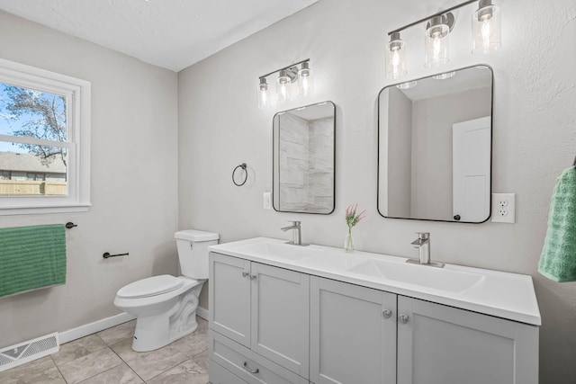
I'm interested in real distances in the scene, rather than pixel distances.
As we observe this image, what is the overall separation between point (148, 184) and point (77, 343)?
1.44 m

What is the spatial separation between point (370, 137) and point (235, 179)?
49.7 inches

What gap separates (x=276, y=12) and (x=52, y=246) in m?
2.43

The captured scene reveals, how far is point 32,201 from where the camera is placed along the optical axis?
7.54 feet

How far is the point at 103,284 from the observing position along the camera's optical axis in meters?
2.64

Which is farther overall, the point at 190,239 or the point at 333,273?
the point at 190,239

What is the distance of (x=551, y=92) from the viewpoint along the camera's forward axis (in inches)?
49.6

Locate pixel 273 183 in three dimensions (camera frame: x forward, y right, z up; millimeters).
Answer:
(2287, -115, 62)

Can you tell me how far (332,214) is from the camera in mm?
1947

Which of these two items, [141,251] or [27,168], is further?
[141,251]

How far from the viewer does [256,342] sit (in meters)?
1.63

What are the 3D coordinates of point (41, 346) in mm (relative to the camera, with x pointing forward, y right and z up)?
(2234, -1855, -1166)

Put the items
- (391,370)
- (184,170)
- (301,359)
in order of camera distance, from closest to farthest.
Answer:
(391,370)
(301,359)
(184,170)

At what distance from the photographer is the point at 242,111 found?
252 cm

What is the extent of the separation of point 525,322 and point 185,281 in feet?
7.73

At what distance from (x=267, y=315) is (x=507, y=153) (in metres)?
1.41

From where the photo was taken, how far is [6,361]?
6.74 feet

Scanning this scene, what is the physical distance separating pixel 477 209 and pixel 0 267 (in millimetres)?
2978

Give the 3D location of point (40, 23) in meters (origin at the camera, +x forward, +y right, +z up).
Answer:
(2.28, -1.90, 1.29)

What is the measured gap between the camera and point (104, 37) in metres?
2.47

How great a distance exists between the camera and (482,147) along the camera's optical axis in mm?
1404

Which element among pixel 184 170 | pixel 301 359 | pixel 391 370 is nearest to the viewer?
pixel 391 370

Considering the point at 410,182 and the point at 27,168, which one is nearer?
the point at 410,182
